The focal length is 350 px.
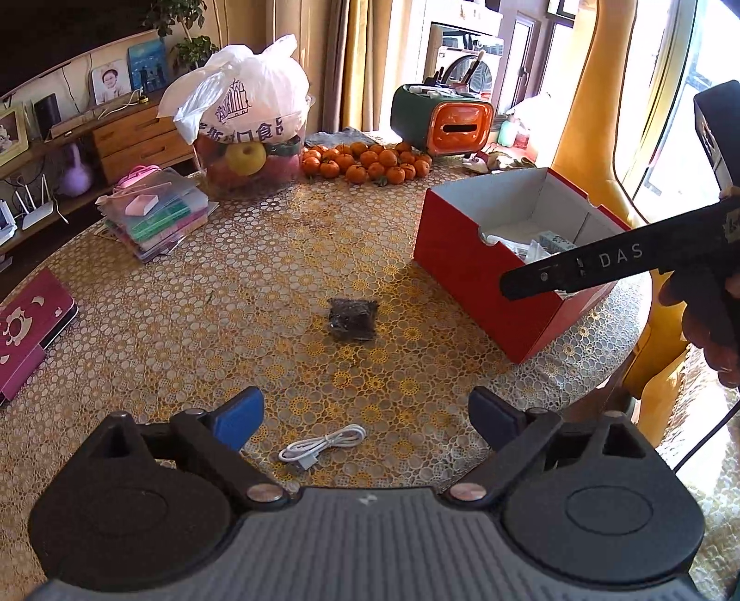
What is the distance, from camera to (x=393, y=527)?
50mm

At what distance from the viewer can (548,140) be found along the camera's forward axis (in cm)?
216.6

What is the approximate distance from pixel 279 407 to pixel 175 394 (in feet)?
0.37

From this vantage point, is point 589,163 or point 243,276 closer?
point 243,276

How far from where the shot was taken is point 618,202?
0.73 metres

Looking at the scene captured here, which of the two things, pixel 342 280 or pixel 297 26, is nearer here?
pixel 342 280

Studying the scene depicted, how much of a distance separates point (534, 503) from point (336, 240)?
458 mm

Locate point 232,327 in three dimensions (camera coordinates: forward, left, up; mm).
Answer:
(369, 150, -22)

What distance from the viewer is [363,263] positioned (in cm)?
45.3

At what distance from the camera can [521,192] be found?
50.3 centimetres

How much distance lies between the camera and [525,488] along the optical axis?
5.6cm

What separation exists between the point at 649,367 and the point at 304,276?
3.342 ft

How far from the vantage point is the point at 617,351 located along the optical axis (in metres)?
0.39

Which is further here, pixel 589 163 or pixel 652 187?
pixel 652 187

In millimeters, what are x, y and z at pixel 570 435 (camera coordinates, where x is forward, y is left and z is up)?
(77, -55, -34)

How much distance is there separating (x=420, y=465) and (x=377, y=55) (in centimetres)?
171.1

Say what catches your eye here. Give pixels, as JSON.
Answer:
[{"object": "white cable", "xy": [322, 446]}]

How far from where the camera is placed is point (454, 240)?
383 millimetres
